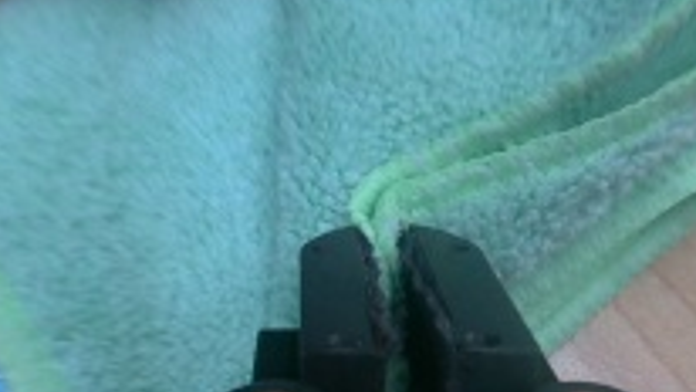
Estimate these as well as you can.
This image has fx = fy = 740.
The camera is separated from the spot at pixel [231, 228] by 0.122 m.
The spot at pixel [231, 228] lies at a distance from the spot at pixel [569, 190] of about 0.053 m.
As the crow flies, the spot at pixel [130, 248] to the spot at pixel [106, 288] is 0.008 m.
The range from the camera to the spot at pixel [106, 288] is 0.120 m.
Between the spot at pixel [386, 52] and the spot at pixel [586, 11], the distance is 0.032 m.
